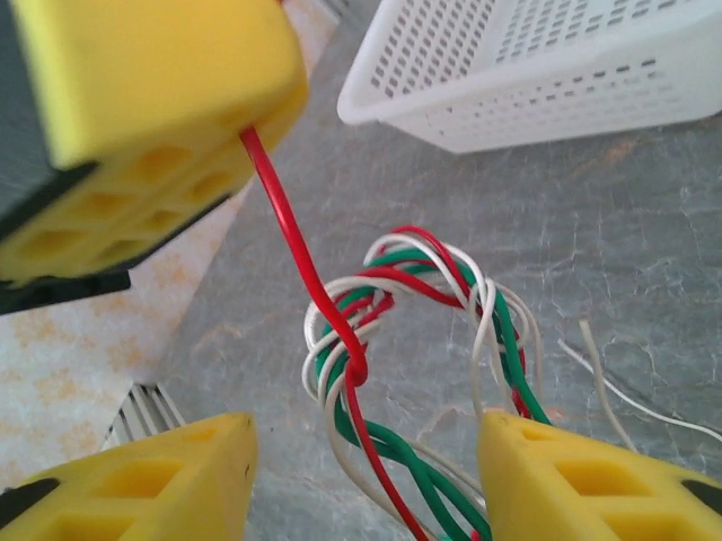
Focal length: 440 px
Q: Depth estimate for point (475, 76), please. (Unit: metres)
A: 0.232 metres.
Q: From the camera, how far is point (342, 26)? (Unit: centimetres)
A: That's 71.4 centimetres.
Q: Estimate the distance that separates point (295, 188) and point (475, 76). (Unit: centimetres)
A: It comes to 37.8 centimetres.
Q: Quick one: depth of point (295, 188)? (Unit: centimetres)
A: I'd say 57.9 centimetres.
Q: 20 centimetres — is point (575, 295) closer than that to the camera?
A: Nope
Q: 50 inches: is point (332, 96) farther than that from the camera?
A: Nope
